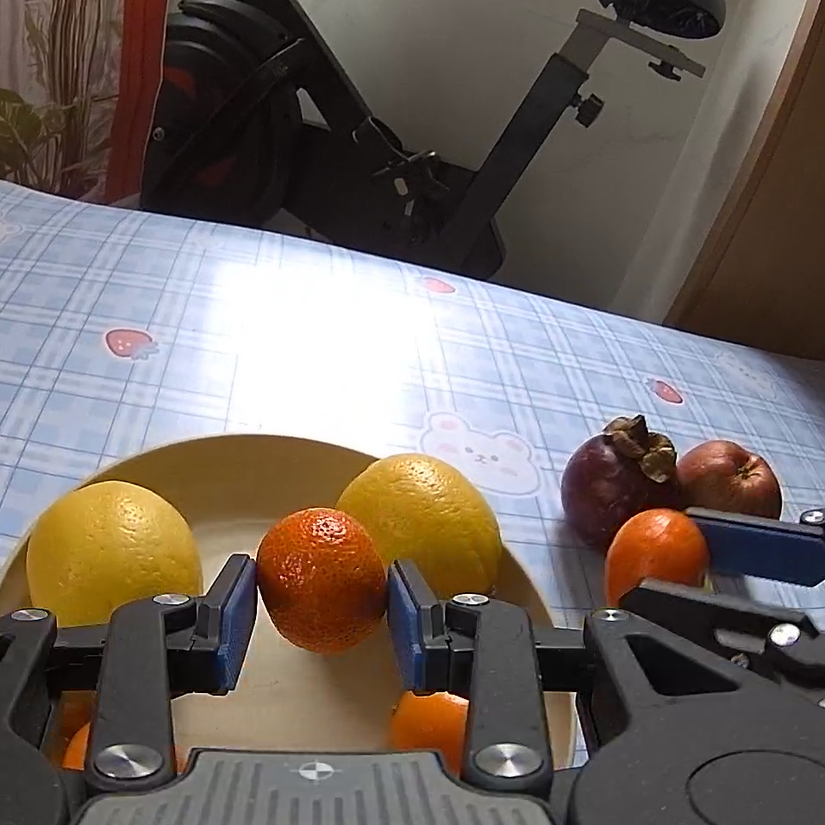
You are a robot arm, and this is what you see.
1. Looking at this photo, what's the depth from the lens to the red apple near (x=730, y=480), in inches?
10.5 in
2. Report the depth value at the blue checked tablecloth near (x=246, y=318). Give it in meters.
0.371 m
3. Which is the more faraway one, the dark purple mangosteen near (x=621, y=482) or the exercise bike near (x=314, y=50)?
the exercise bike
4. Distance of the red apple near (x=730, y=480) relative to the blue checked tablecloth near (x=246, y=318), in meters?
0.276 m
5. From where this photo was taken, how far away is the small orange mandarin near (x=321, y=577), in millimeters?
139 mm
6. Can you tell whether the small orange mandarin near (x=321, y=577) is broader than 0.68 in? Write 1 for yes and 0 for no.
1
